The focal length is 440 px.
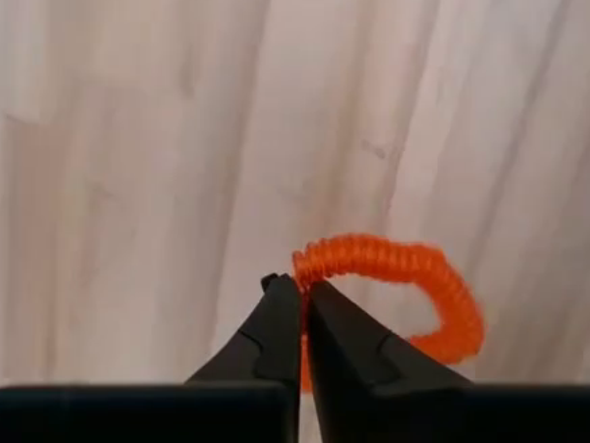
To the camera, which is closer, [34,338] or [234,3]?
[234,3]

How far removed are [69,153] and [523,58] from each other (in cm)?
16.6

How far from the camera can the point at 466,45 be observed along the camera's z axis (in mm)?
151

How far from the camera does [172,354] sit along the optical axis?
0.585 ft

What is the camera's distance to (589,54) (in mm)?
150

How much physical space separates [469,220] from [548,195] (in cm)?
2.8

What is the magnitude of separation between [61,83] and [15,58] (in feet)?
0.066

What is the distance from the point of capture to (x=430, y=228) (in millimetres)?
163

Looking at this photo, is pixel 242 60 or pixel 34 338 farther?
pixel 34 338

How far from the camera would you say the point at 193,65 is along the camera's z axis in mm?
155

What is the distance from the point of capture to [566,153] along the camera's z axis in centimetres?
15.6

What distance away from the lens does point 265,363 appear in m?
0.064

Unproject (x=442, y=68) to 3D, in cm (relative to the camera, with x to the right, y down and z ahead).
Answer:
(5.0, -5.2, 15.2)

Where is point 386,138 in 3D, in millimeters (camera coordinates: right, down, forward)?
(32, -29, 158)

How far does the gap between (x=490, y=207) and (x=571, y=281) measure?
0.135 ft

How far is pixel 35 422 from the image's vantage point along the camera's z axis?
33 millimetres

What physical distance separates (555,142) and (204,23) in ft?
0.421

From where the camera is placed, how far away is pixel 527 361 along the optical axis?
0.172 m

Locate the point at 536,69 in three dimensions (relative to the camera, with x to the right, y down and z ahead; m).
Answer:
(0.080, -0.051, 0.151)

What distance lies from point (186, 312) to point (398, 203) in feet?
0.305
